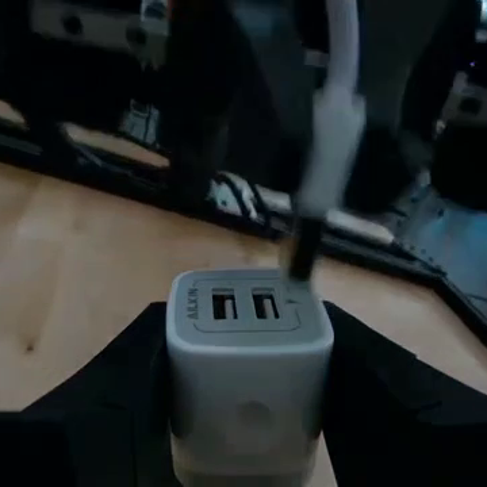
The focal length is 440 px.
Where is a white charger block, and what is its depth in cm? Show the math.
Location: (249, 329)
Edge pixels: (172, 378), (325, 378)
Span in pixels = 325 - 172 = 153 px
Actual span ≈ 2.9 cm
Depth = focal length · actual span / span in pixels = 440 · 2.9 / 153 = 8.3 cm
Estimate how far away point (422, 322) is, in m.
0.49
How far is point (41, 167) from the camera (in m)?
0.45
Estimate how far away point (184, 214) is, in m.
0.49
